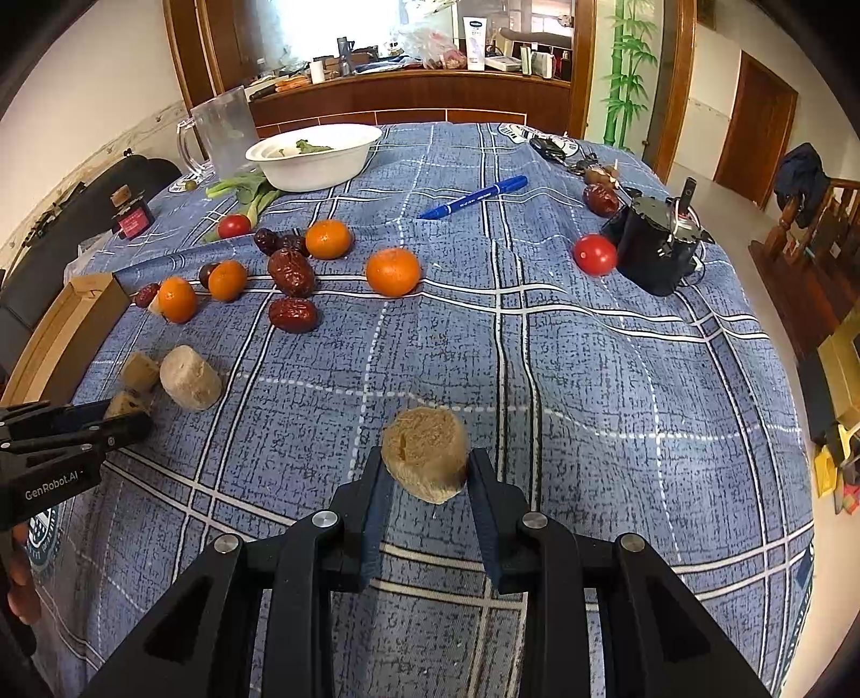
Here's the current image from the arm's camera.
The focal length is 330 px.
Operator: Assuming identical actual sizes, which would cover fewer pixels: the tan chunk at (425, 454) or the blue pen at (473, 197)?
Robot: the blue pen
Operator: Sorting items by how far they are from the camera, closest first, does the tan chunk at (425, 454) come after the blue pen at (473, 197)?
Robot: no
